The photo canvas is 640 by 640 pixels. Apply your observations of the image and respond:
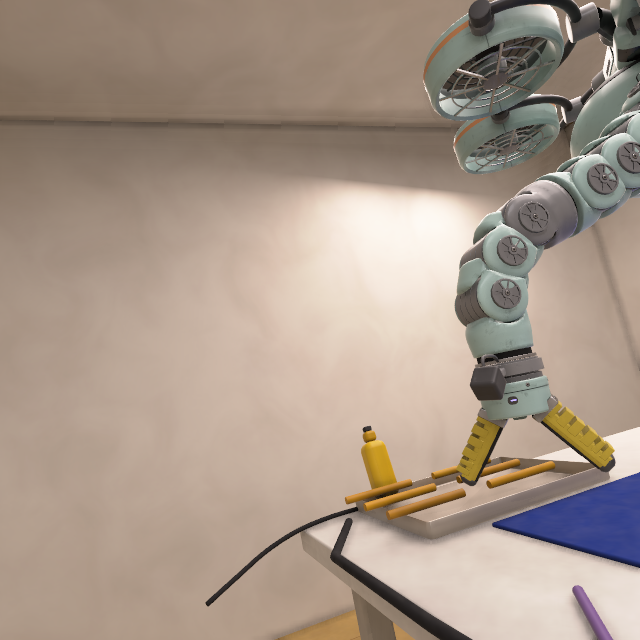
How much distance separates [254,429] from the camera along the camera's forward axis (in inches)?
91.02

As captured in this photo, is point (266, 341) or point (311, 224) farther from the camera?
point (311, 224)

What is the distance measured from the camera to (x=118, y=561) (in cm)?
201.0

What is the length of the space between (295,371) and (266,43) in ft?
5.072

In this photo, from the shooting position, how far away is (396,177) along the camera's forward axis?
9.596 ft

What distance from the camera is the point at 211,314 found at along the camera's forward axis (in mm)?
2371

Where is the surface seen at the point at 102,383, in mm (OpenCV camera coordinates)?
(-987, 288, 2144)

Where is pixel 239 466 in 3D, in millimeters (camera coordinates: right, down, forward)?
(-384, 698, 2251)

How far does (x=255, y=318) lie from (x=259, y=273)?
9.71 inches

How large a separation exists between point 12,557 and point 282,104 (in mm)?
2457

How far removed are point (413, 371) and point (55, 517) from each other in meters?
1.849

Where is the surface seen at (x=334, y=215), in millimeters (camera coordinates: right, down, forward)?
(84, -603, 2724)

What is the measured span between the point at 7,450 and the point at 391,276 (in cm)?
205.2

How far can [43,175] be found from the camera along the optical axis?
226.5 cm

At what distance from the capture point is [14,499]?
1.944 m

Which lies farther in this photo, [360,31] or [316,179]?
[316,179]

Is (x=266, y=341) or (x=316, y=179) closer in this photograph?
(x=266, y=341)

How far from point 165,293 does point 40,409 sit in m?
0.740

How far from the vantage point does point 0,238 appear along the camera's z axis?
7.037ft

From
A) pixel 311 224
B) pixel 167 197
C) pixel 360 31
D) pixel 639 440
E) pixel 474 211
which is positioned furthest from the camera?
pixel 474 211

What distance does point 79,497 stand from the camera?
2.017m

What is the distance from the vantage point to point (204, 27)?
6.464 ft

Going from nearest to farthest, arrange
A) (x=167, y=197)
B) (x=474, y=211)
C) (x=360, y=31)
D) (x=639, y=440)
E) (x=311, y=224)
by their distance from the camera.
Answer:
1. (x=639, y=440)
2. (x=360, y=31)
3. (x=167, y=197)
4. (x=311, y=224)
5. (x=474, y=211)
